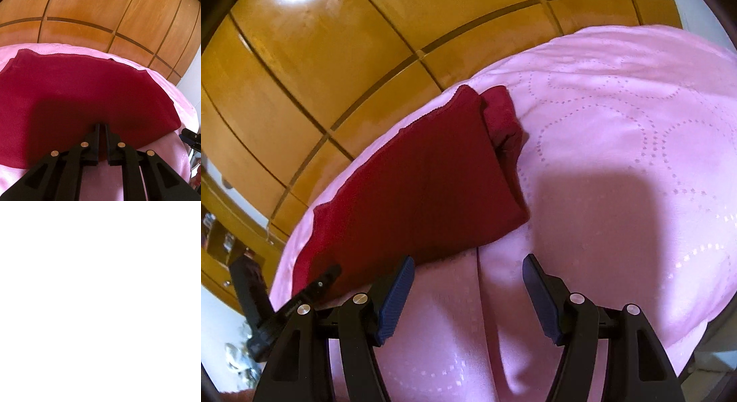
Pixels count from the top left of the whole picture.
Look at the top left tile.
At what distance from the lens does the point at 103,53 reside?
39.5 centimetres

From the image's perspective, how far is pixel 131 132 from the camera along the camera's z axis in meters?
0.123

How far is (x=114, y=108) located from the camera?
14.1 cm

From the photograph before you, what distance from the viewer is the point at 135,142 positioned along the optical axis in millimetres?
115

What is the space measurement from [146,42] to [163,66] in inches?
12.86

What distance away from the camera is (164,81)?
1.901 ft

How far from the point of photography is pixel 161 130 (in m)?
0.148

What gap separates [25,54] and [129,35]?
54.1 centimetres

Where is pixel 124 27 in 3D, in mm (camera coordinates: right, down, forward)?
(136, -418, 408)

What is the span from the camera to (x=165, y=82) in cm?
56.5

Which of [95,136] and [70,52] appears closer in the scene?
[95,136]

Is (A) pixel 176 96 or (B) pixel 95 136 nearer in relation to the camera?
(B) pixel 95 136

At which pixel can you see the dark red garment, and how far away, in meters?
(72, 96), 0.128 meters

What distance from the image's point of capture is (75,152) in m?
0.061

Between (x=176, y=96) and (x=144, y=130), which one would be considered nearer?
(x=144, y=130)

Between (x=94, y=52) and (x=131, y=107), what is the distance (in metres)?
0.318

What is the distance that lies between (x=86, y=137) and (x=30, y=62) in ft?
0.574

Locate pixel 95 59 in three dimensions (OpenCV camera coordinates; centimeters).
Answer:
(-1.2, -10.2, 22.0)
